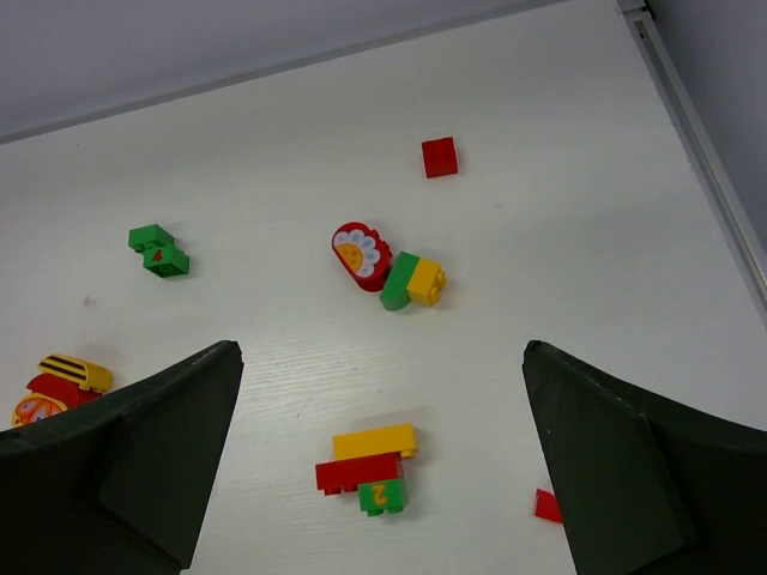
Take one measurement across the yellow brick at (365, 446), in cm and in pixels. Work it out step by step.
Physical span ~ 6.3 cm
Endpoints: (335, 451), (415, 439)
Apparent span = sqrt((415 - 335)**2 + (451 - 439)**2) = 81 px
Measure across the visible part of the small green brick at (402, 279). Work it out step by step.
Physical span ~ 5.1 cm
Endpoints: (390, 309), (414, 255)
Apparent span = sqrt((414 - 390)**2 + (309 - 255)**2) = 59 px
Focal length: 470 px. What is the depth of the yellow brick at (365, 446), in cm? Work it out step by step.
Distance from the camera = focal length * physical span / apparent span = 470 * 6.3 / 81 = 36.6 cm
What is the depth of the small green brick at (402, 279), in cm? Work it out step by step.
Distance from the camera = focal length * physical span / apparent span = 470 * 5.1 / 59 = 40.6 cm
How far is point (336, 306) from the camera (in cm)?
44.2
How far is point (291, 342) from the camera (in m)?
0.44
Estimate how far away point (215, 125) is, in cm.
55.7
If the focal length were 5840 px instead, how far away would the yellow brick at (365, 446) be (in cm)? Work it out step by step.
Distance from the camera = focal length * physical span / apparent span = 5840 * 6.3 / 81 = 454.2 cm
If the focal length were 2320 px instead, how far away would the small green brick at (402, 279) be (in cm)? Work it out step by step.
Distance from the camera = focal length * physical span / apparent span = 2320 * 5.1 / 59 = 200.5 cm
